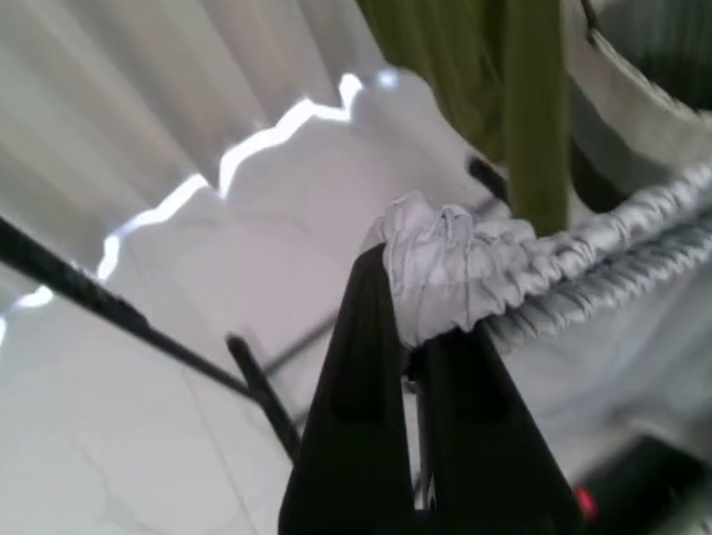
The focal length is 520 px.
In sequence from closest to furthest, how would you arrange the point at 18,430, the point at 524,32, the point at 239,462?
the point at 524,32, the point at 239,462, the point at 18,430

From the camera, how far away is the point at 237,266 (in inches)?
52.28

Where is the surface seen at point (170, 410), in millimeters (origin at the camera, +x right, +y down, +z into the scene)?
(-425, 329, 1181)

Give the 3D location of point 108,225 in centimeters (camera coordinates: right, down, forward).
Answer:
(-68.4, -11.7, 142.6)

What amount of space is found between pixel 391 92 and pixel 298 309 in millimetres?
687

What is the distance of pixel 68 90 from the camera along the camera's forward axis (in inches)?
44.31

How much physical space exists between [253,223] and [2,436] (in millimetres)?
820

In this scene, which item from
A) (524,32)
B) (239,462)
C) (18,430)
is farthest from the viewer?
(18,430)

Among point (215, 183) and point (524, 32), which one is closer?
point (524, 32)

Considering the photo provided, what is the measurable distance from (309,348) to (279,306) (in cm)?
14.2

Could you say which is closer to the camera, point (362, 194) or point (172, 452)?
point (172, 452)

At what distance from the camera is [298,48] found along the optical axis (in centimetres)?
133.0

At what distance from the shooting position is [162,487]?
1099mm

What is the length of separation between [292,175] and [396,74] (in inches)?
16.65

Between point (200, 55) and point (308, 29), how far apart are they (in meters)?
0.27

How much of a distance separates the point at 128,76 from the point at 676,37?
117.0 cm

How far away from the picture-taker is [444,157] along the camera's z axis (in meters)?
1.32

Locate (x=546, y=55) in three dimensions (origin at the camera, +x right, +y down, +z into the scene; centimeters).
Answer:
(18.0, -20.0, 49.1)

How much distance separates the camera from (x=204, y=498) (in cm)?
106.3

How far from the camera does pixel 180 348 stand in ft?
2.67

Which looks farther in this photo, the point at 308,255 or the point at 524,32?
the point at 308,255

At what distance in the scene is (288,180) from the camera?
1.42 meters

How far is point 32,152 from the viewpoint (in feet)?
3.88
